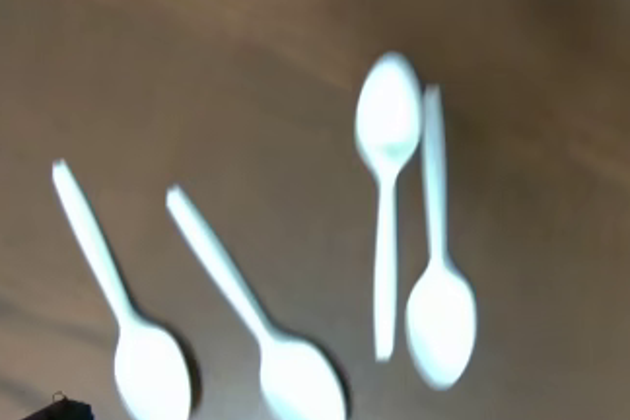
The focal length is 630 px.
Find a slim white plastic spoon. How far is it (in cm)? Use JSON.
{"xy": [389, 111], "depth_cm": 36.3}
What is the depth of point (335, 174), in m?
0.370
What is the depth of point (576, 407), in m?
0.355
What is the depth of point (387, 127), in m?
0.363
